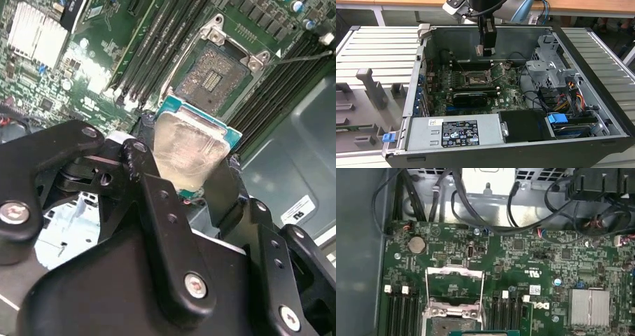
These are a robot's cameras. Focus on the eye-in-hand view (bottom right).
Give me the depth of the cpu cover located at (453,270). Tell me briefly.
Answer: Maybe 12 inches.
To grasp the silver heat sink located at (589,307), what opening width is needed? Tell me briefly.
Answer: Just about 2 inches.
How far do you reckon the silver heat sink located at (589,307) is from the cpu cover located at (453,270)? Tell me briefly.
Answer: Around 6 inches.
